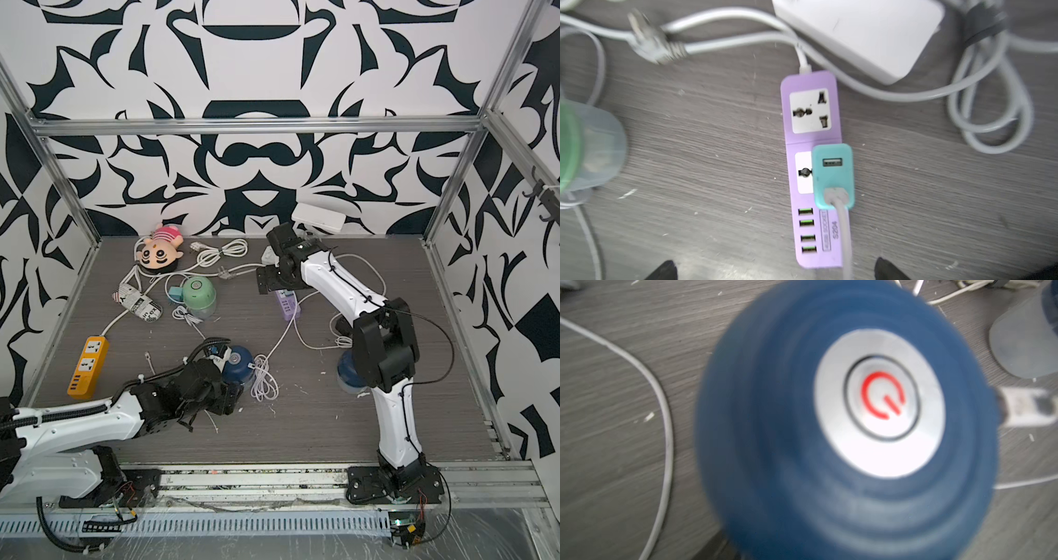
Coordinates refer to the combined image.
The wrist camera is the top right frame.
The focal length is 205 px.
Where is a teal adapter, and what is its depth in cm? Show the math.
Position in the image: (834, 174)
Edge pixels: (813, 178), (854, 176)
Size in pixels = sqrt((854 - 813)^2 + (178 - 176)^2) = 41 px
Real size: about 2.8 cm
Depth = focal length * real size / size in pixels = 205 * 2.8 / 41 = 14.0 cm
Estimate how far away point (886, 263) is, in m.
0.09
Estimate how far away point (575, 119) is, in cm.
17.0
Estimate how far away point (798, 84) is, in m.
0.18
